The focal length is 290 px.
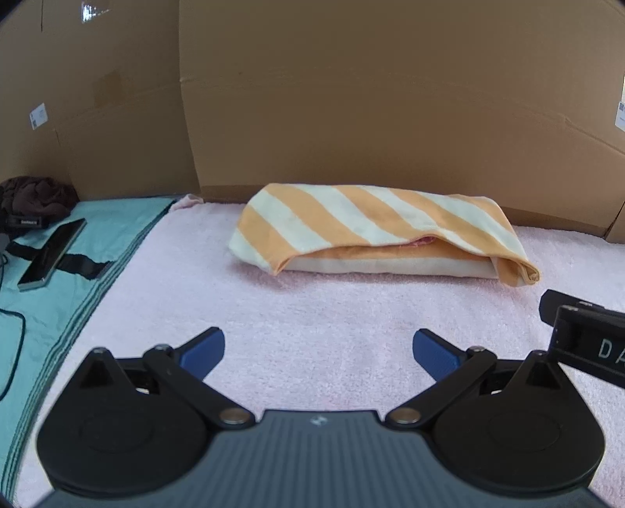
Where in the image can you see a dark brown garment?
(35,195)

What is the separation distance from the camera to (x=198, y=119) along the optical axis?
0.297 meters

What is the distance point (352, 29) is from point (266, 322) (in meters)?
0.290

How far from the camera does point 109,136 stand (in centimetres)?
34.5

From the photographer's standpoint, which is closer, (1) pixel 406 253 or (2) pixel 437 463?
(2) pixel 437 463

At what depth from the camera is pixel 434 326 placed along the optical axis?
8.48 inches

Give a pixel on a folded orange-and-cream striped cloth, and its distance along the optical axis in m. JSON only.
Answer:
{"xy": [375, 231], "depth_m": 0.251}

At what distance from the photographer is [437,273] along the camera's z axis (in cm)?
25.4

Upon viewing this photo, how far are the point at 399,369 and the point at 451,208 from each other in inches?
6.55

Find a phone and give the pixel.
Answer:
(53, 254)

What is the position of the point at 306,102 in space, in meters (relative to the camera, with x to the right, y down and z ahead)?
(-0.016, -0.170, 0.282)

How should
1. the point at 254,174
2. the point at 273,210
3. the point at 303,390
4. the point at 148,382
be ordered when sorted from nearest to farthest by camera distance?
the point at 148,382, the point at 303,390, the point at 273,210, the point at 254,174

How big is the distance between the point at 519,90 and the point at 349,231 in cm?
26.4

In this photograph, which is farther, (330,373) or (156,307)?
(156,307)

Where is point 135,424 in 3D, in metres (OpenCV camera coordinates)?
(-0.042, 0.037, 0.048)

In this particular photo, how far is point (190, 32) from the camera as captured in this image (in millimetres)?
224

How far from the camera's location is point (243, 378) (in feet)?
0.602

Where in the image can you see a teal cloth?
[59, 293]

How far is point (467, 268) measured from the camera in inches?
9.72

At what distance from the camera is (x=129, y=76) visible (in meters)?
0.285

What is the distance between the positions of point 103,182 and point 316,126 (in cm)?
39.8
